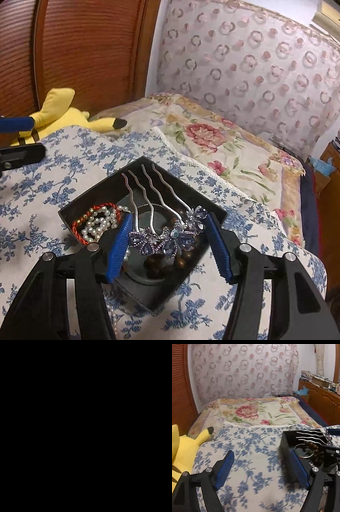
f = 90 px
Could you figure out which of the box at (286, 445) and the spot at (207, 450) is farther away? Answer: spot at (207, 450)
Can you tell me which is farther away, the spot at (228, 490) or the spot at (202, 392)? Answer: spot at (202, 392)
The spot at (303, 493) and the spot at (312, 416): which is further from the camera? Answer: spot at (312, 416)
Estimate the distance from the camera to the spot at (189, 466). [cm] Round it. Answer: 33
